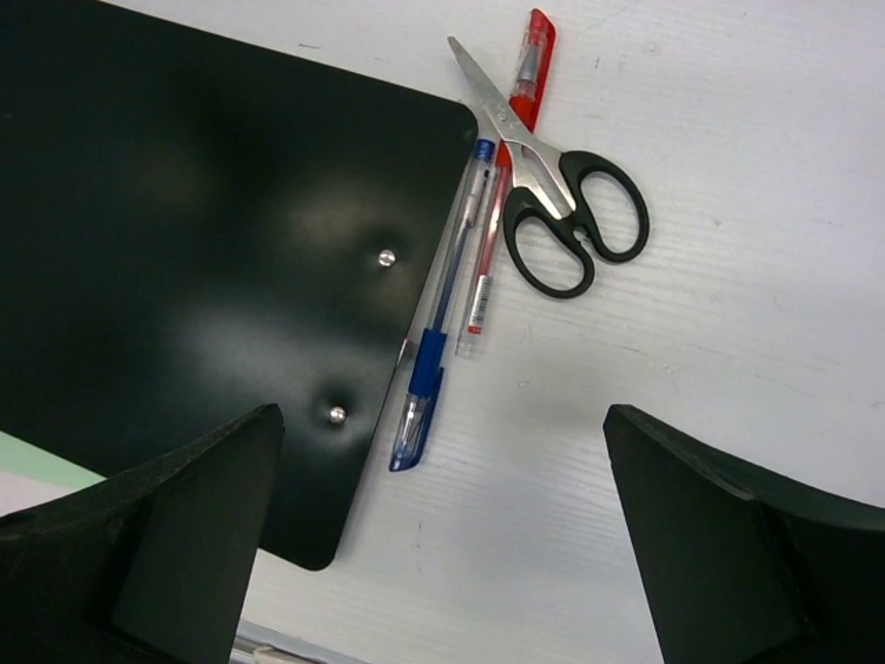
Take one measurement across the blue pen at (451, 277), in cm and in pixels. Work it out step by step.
Real size ~ 14.8 cm
Edge pixels: (403, 470), (486, 139)
Apparent size = sqrt((486 - 403)**2 + (470 - 139)**2) = 341 px
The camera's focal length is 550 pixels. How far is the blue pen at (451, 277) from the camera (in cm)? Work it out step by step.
Depth = focal length * real size / apparent size = 550 * 14.8 / 341 = 23.9 cm
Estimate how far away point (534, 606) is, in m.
0.240
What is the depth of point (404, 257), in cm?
23.7
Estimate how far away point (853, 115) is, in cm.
21.2
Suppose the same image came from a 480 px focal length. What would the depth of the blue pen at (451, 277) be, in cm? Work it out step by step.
Depth = focal length * real size / apparent size = 480 * 14.8 / 341 = 20.8 cm
